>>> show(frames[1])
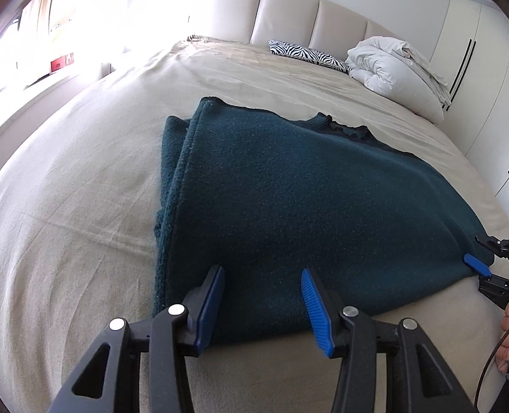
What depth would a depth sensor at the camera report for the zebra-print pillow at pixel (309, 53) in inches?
40.3
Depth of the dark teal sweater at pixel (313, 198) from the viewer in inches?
6.0
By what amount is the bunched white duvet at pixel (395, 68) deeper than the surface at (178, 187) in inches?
22.6
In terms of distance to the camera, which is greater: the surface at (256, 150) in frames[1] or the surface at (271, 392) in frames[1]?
surface at (256, 150) in frames[1]
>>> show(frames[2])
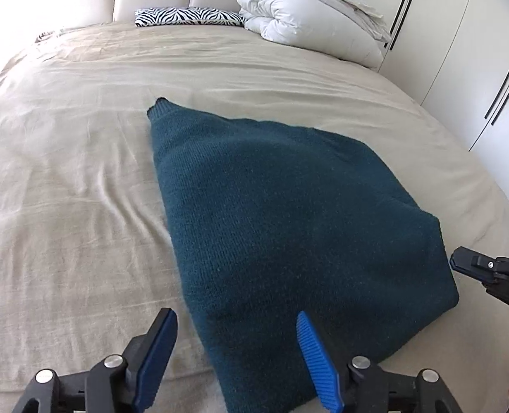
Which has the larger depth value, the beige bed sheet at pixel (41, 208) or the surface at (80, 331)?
beige bed sheet at pixel (41, 208)
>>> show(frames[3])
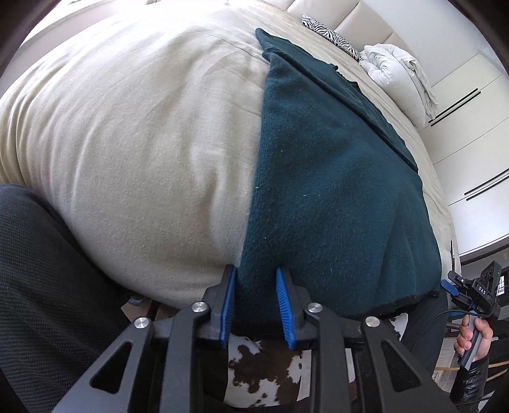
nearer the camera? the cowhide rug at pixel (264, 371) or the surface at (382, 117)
cowhide rug at pixel (264, 371)
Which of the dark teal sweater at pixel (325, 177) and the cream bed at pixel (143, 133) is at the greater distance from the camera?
dark teal sweater
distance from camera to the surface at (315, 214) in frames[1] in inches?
5.6
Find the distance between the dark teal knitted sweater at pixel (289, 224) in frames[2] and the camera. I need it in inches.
5.9
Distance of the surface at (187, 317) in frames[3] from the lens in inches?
2.6
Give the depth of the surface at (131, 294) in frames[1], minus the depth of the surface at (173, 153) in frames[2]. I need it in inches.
-3.6
